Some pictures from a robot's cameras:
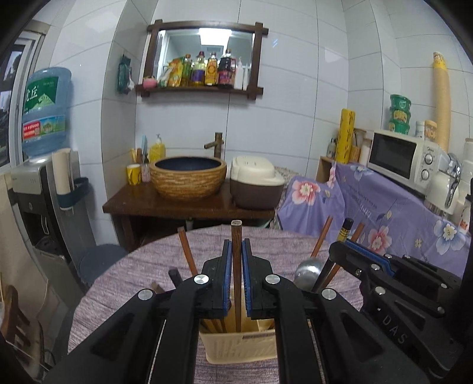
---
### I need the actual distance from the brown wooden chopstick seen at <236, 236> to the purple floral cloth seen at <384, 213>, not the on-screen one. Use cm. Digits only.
84.2

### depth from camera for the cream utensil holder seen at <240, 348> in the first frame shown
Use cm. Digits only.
17.4

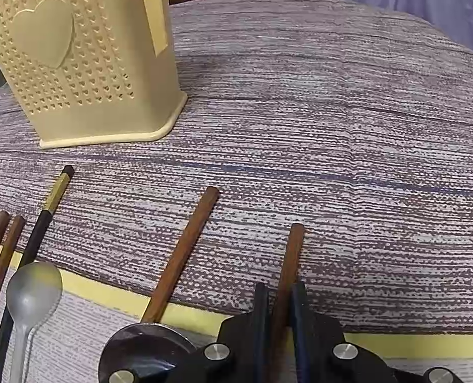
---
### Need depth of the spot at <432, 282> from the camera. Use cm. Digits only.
11.4

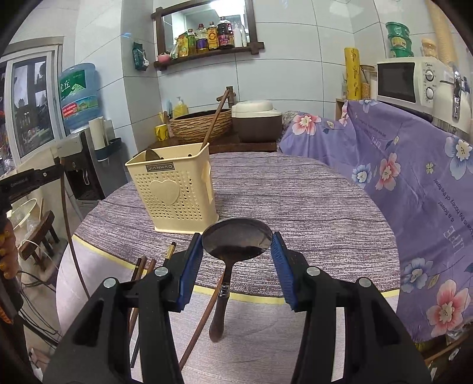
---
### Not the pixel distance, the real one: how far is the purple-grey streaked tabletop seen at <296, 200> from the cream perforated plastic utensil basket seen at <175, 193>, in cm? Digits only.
25.3

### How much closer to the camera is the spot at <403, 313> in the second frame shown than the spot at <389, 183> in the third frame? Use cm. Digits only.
39.6

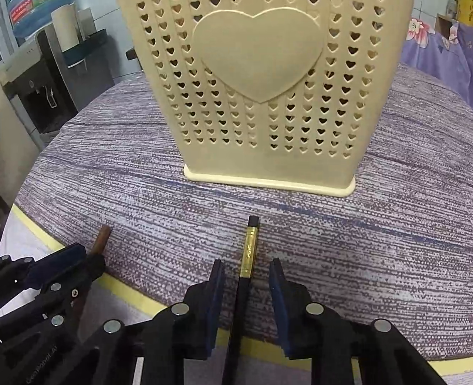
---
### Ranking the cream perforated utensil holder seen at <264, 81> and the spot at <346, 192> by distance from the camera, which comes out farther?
spot at <346, 192>

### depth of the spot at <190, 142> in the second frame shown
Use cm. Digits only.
20.3

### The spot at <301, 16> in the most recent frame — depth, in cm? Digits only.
6.7

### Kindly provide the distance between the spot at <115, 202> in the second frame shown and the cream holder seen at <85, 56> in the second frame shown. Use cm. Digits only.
9.5

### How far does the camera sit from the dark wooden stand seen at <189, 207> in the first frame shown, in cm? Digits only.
73.5

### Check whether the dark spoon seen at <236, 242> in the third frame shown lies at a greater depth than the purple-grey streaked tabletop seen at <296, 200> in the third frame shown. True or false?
false

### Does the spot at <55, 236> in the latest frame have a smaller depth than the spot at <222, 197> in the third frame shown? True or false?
true

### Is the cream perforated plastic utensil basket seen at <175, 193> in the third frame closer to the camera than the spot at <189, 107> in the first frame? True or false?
true

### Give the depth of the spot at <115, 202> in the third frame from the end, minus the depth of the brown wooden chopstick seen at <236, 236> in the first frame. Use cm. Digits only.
5.8

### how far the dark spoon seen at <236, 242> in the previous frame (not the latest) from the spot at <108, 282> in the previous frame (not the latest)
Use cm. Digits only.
7.8

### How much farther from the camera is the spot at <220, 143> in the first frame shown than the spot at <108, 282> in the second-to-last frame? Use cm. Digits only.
94.4

